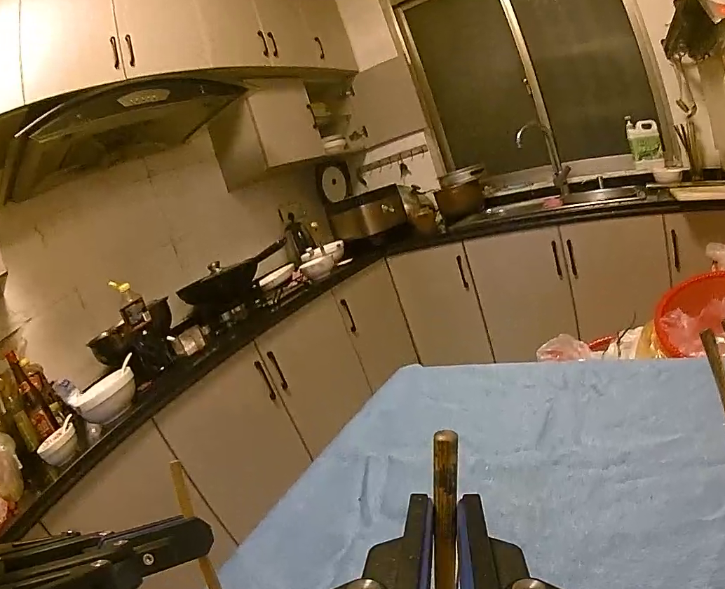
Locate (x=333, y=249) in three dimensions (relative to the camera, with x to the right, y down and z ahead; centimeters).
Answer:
(-11.5, -17.8, 168.7)

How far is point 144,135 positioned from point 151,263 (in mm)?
484

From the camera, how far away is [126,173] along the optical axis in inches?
57.47

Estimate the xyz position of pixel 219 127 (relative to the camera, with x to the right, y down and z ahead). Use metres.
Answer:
(-0.643, -0.757, 1.745)

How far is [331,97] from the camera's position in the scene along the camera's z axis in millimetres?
2171

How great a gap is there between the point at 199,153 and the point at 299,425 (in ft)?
4.085

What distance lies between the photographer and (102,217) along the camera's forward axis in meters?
1.367

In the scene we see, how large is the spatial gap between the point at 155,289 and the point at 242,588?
4.526 feet

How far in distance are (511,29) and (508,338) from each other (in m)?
1.485

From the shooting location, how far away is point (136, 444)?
2.896 feet

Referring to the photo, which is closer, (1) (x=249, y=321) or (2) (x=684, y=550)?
(2) (x=684, y=550)

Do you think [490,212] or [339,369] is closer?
[339,369]

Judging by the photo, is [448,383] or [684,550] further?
[448,383]

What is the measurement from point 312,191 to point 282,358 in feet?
3.923

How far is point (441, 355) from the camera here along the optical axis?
5.995 feet

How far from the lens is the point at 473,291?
5.326 feet

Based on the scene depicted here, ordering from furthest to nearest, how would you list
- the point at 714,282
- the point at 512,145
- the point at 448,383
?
the point at 512,145 > the point at 714,282 > the point at 448,383

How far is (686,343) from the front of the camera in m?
0.563

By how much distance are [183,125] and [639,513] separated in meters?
1.721

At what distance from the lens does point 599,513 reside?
0.942 ft

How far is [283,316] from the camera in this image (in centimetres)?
132.5

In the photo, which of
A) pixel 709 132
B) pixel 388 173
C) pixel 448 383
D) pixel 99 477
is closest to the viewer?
pixel 448 383

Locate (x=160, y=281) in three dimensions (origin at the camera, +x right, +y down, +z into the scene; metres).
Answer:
(-0.778, -0.086, 1.542)
